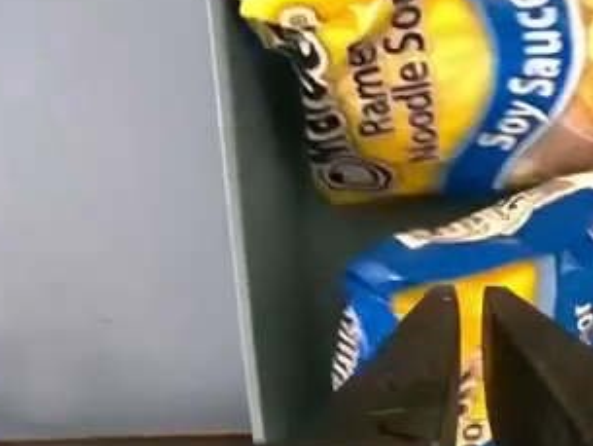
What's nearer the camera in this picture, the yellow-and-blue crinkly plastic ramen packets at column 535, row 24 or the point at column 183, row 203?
The yellow-and-blue crinkly plastic ramen packets at column 535, row 24
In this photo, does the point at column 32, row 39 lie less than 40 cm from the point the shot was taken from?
Yes
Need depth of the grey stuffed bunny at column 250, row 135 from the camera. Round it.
Not in frame
